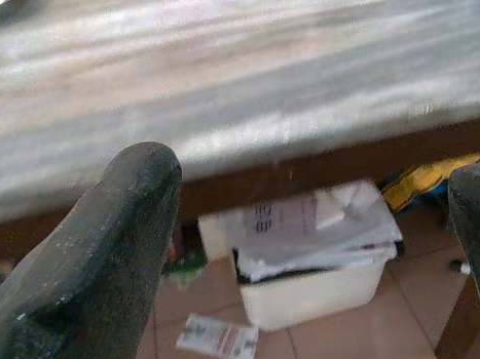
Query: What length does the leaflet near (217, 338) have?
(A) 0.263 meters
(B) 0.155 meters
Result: B
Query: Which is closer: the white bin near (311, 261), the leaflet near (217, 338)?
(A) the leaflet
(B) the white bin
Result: B
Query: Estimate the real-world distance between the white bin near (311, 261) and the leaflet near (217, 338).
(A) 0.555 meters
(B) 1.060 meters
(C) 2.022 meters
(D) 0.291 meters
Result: D
